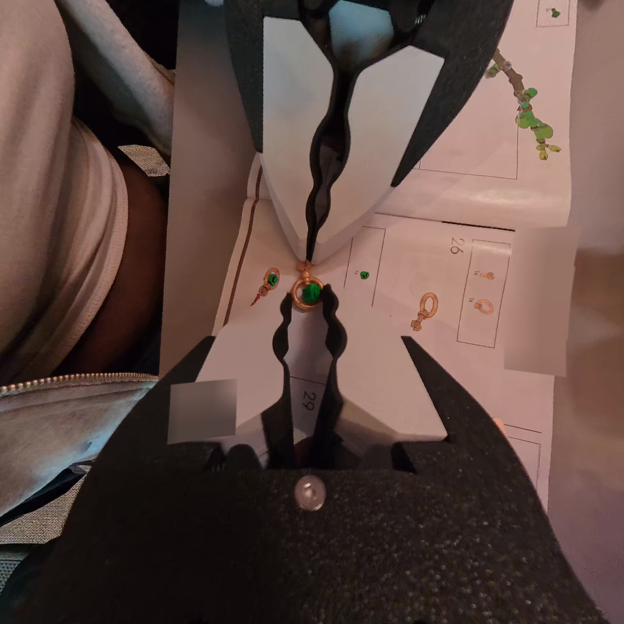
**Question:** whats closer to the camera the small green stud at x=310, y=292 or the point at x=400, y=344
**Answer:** point at x=400, y=344

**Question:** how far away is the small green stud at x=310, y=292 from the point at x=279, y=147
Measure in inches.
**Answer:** 2.7

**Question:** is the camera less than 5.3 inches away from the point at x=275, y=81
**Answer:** Yes

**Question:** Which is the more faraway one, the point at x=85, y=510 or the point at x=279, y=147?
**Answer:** point at x=279, y=147

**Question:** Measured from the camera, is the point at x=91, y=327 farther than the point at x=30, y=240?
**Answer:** Yes

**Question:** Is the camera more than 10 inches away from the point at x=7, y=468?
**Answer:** No

